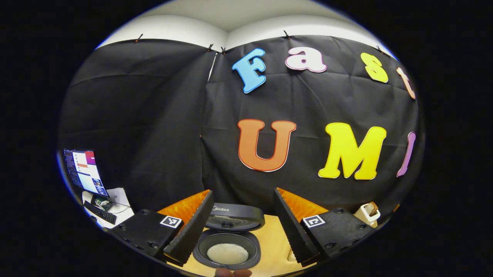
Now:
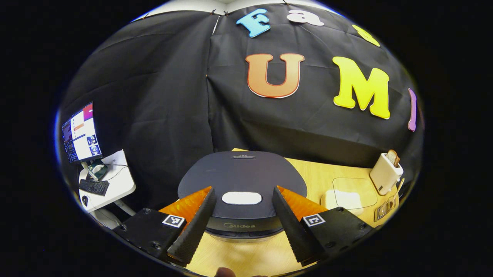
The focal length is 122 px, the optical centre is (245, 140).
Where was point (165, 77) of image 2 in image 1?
[161, 134]
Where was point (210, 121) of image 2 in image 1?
[204, 180]
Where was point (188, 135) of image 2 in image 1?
[184, 189]
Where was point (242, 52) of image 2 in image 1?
[235, 113]
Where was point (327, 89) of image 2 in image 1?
[314, 162]
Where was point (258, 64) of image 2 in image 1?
[249, 132]
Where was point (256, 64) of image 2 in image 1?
[247, 132]
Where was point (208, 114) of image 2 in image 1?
[202, 172]
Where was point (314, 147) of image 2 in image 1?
hidden
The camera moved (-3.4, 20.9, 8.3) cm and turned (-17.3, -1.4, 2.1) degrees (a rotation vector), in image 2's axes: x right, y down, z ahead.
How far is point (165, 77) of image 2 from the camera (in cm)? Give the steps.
Same point in image 1: (161, 134)
Lens distortion: too large to triangulate
Estimated depth ≈ 49.6 cm
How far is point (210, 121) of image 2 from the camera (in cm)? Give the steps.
Same point in image 1: (204, 180)
Lens distortion: too large to triangulate
Estimated depth ≈ 75.9 cm
